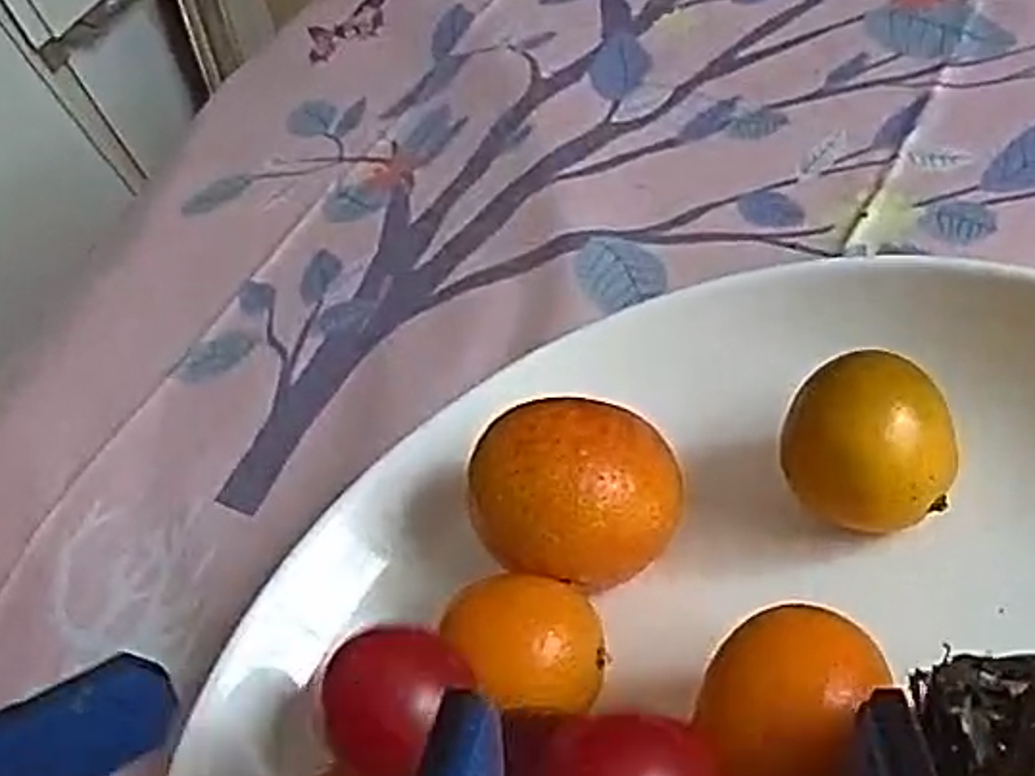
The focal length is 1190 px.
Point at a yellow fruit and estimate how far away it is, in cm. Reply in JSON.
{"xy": [866, 446], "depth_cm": 23.7}
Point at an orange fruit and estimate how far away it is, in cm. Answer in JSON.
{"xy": [569, 481], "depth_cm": 24.6}
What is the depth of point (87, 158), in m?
1.385
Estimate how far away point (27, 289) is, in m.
1.309
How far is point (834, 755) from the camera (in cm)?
19.8
